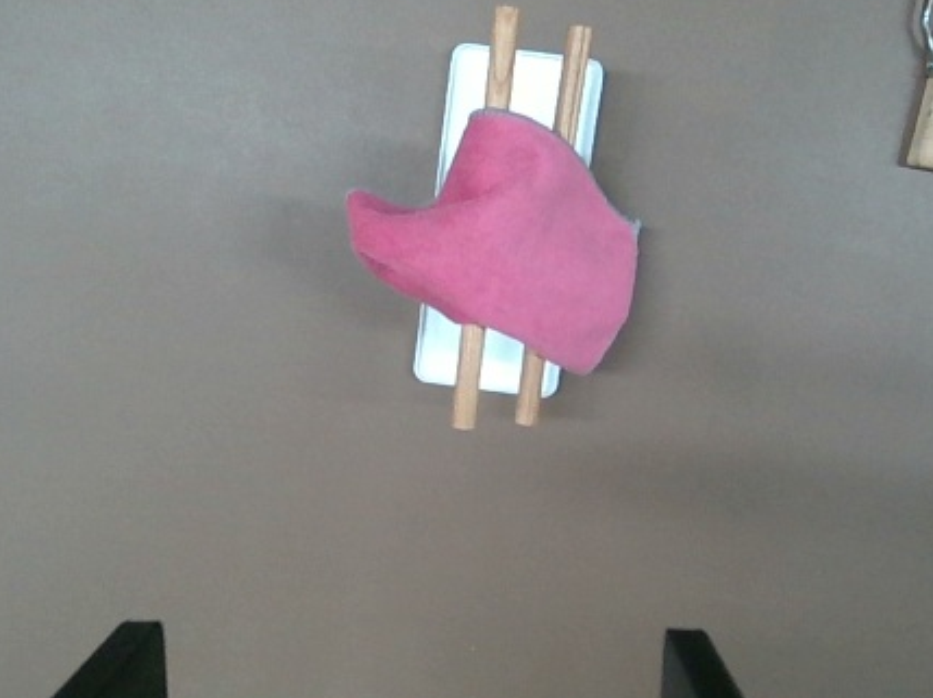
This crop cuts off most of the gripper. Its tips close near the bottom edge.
**How much reach is still needed along the approach axis to get level with the magenta cloth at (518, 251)? A rough figure will do.**
Roughly 32 centimeters

**sideways + vertical offset from gripper axis to the magenta cloth
A rough figure will do.**
Right 4 centimeters, then up 9 centimeters

